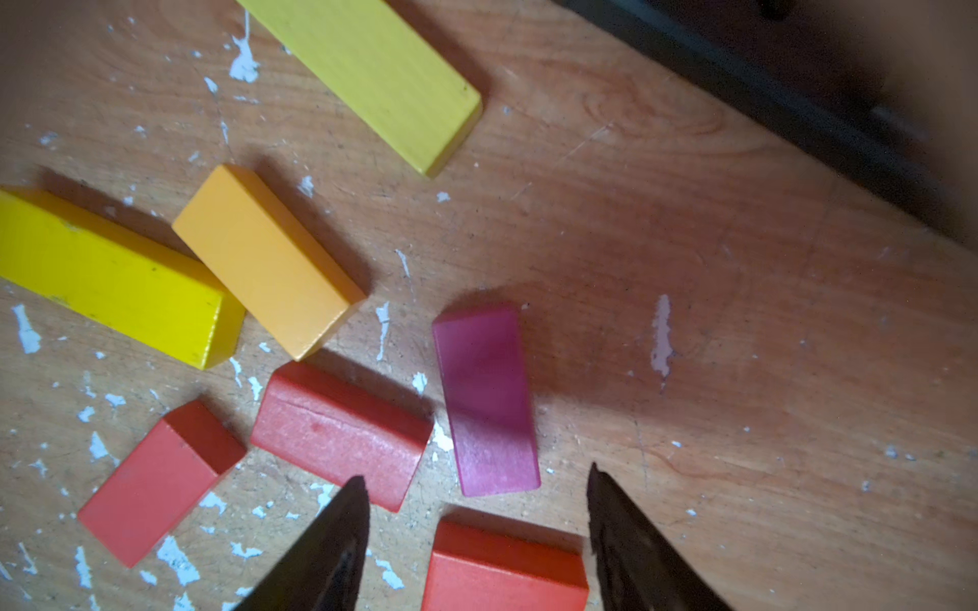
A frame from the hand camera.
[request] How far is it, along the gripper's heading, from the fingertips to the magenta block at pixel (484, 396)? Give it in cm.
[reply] 3 cm
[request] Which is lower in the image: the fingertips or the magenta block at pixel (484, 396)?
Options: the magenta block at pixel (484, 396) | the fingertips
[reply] the fingertips
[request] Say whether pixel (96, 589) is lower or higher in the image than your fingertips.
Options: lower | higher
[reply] lower
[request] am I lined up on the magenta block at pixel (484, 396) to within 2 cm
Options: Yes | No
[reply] Yes
